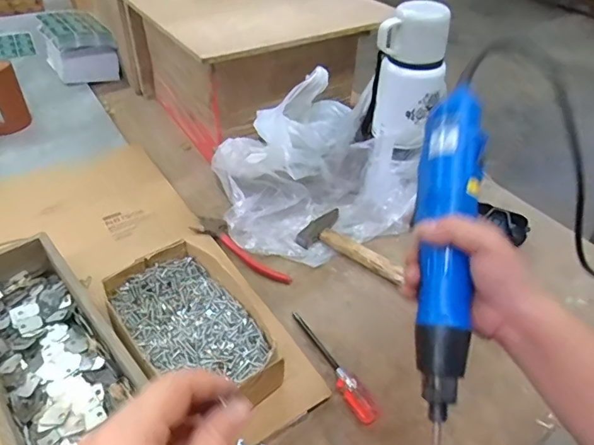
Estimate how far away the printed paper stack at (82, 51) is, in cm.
89.1
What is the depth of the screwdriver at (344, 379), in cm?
45.5
